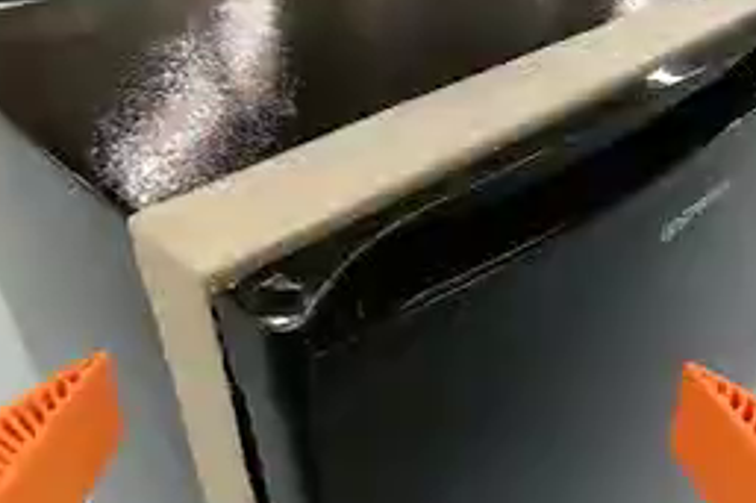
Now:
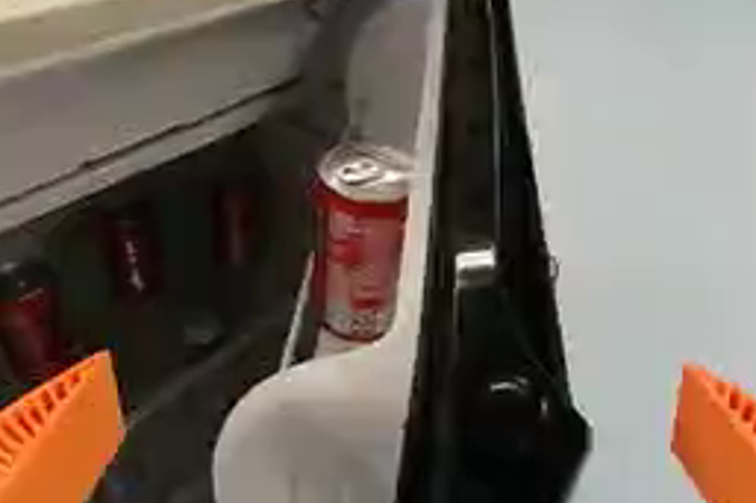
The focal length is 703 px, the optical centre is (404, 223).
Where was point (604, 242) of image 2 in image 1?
out of view
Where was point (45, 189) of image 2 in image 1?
hidden
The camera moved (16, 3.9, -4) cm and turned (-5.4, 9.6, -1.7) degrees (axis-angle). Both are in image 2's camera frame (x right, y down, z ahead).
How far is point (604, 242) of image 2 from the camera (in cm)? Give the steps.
Match in image 1: out of view, so can't triangulate
Estimated depth ≈ 159.9 cm
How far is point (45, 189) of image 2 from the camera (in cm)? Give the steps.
Match in image 1: hidden, so can't triangulate
Estimated depth ≈ 45.4 cm
